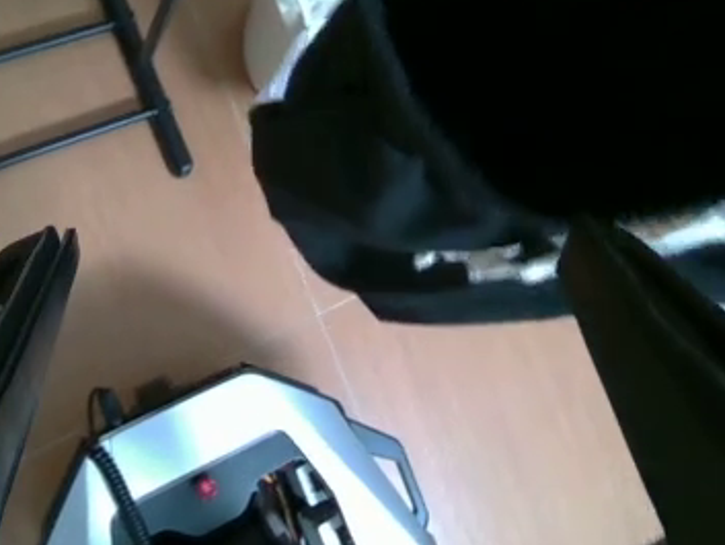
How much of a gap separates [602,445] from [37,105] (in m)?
1.352

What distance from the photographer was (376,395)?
133.0 centimetres

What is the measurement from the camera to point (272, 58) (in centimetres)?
104.5

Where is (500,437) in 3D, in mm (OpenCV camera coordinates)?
(281, 342, 1448)

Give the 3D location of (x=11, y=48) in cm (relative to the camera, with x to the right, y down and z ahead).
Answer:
(-58.7, -37.7, 105.7)

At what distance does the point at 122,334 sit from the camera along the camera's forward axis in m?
1.119

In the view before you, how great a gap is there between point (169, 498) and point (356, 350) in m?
0.519

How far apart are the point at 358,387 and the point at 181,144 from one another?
1.857ft

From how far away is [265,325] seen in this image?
1.238 metres

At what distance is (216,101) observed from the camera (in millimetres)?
1228

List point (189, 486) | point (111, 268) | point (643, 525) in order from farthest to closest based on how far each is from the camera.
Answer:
point (643, 525), point (111, 268), point (189, 486)

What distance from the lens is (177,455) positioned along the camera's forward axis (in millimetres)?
897

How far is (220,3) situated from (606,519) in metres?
1.354

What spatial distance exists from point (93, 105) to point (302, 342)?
0.571 m

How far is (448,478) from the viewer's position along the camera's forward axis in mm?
1387

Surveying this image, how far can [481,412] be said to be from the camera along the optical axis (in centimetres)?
143.3

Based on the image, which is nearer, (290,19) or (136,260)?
(290,19)

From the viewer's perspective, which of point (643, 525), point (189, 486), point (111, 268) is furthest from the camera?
point (643, 525)

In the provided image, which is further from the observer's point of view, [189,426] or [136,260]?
[136,260]

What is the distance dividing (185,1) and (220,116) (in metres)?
0.223

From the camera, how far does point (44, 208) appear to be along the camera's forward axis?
42.28 inches

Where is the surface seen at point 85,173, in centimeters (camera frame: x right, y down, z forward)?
(-47.8, -17.1, 111.0)

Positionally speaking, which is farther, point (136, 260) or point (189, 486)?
point (136, 260)
